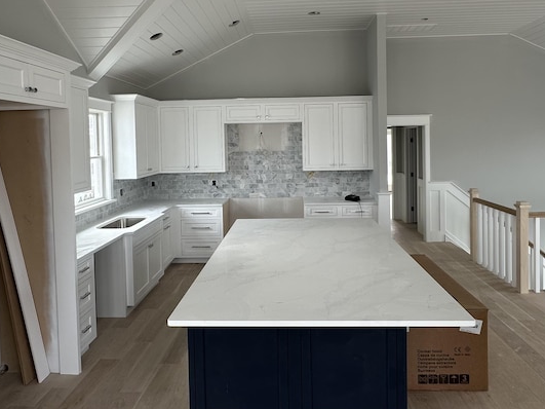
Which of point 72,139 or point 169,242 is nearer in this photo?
point 72,139

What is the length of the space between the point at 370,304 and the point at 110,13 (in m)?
3.37

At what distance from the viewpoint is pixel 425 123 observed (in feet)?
26.6

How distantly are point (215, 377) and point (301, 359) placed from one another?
44 cm

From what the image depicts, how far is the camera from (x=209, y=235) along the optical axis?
7.17 m

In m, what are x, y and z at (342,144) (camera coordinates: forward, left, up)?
(7.26, -0.94, 0.81)

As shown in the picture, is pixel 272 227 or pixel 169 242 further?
pixel 169 242

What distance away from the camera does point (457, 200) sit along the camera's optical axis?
27.1 ft

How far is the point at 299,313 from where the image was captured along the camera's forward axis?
234 centimetres

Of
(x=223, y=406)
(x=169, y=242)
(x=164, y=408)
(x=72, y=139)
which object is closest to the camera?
(x=223, y=406)

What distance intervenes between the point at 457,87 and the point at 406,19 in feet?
5.46

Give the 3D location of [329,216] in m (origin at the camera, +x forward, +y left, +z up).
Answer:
(7.04, -0.75, -0.15)

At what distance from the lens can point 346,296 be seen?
8.49 feet

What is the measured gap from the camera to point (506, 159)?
26.9 feet

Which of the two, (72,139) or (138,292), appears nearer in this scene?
(72,139)

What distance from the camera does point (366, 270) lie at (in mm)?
3094

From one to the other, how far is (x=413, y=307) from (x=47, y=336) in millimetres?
2634

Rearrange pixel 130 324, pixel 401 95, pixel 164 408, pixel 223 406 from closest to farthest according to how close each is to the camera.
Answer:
pixel 223 406, pixel 164 408, pixel 130 324, pixel 401 95

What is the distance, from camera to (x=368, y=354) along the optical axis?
2.66 metres

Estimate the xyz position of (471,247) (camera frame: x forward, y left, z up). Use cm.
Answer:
(707, -258, -55)

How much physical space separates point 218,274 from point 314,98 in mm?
4604

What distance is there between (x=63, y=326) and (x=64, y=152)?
120 cm

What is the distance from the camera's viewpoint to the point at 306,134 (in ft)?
23.8
